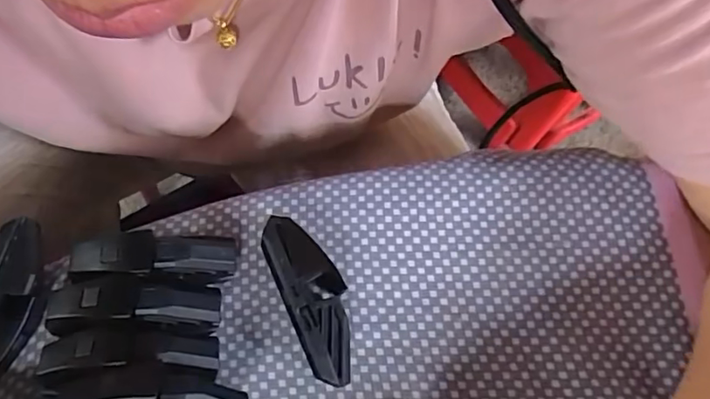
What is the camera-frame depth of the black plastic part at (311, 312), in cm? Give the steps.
Edges: (277, 215), (346, 385)
Real span across the line of sight ≈ 7.8 cm
Span in pixels = √((346 − 277)² + (385 − 215)²) = 183 px
Focal length ≈ 550 px
Distance from the camera = focal length × real span / span in pixels = 550 × 7.8 / 183 = 23.4 cm
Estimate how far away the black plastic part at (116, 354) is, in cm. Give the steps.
Edges: (38, 361), (219, 345)
Real span across the line of sight ≈ 7.3 cm
Span in pixels = √((219 − 38)² + (361 − 345)²) = 182 px
Distance from the camera = focal length × real span / span in pixels = 550 × 7.3 / 182 = 22.1 cm
